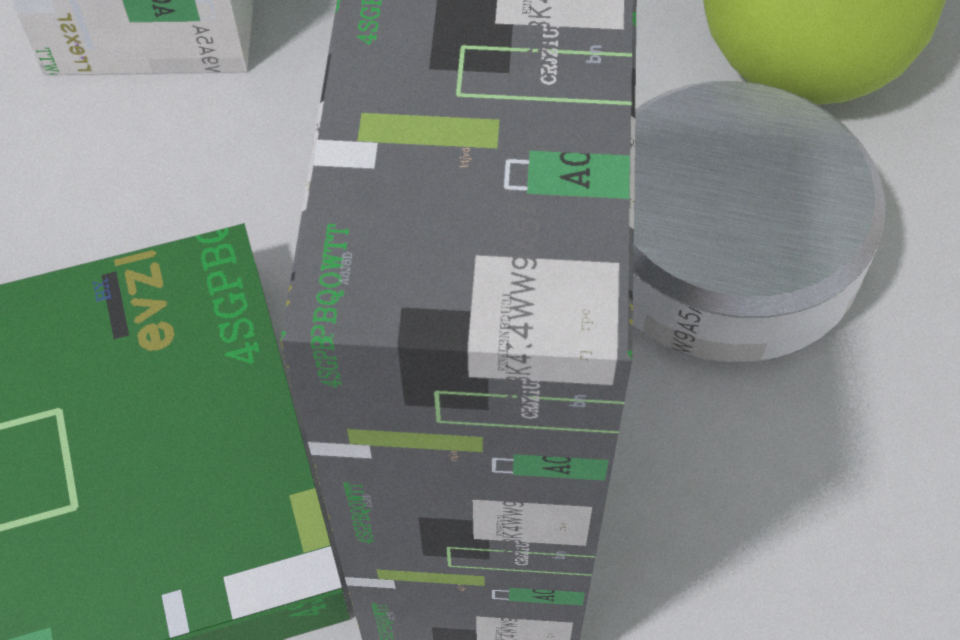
Query: Work out how far the surface at <332, 622> is from the camera's viewpoint. Roughly is fine.
Result: About 358 mm
Query: What's the distance from my viewpoint to the can at <748, 221>? Roughly is fine.
Result: About 383 mm
Query: What's the depth to the surface at <35, 162>? Roughly is fine.
Result: About 440 mm
Query: I need the actual distance from the surface at <663, 246> to the can at <748, 221>, not the on-screen one. Roughly is fine.
Result: About 26 mm
Query: which one is more distant the surface at <474, 93> or the surface at <796, 34>
Result: The surface at <796, 34>
Query: Depth reading at the surface at <663, 246>? Roughly is fine.
Result: About 379 mm
Query: Say which is more distant from the camera: the surface at <134, 497> or the surface at <279, 182>.
Result: The surface at <279, 182>
